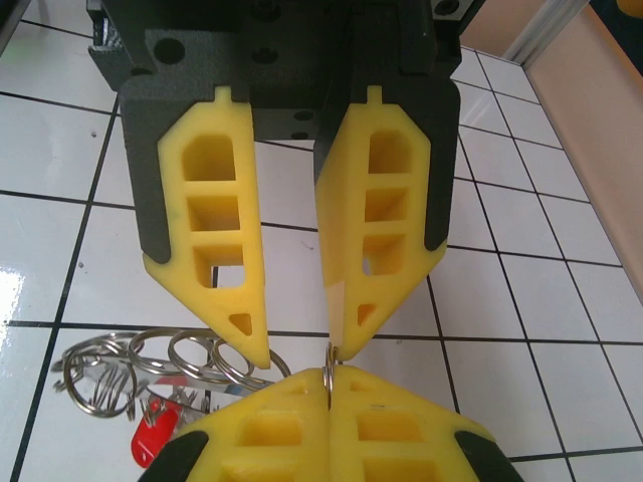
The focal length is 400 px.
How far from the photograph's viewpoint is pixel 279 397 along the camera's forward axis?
0.076m

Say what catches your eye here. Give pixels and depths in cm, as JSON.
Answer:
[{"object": "key tag", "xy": [153, 440], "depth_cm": 23.5}]

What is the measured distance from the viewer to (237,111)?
8.4 centimetres

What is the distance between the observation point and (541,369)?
374mm

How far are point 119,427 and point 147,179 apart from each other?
0.728 feet

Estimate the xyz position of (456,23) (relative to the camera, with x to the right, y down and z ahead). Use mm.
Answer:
(37, -61, 107)

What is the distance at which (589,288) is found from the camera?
17.96 inches

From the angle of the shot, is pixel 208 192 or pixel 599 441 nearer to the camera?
pixel 208 192

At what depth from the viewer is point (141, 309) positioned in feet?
0.926

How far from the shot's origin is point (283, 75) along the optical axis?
107 millimetres

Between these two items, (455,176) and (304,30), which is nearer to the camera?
(304,30)

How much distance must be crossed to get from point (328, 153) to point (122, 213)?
25.4cm

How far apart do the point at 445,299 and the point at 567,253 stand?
20.6 cm

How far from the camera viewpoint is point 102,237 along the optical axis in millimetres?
299

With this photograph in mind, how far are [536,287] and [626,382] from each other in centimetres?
12.5

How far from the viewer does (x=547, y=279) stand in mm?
440

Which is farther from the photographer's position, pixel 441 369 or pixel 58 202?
pixel 441 369

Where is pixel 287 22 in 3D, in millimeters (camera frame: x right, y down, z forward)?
(-7, -50, 88)
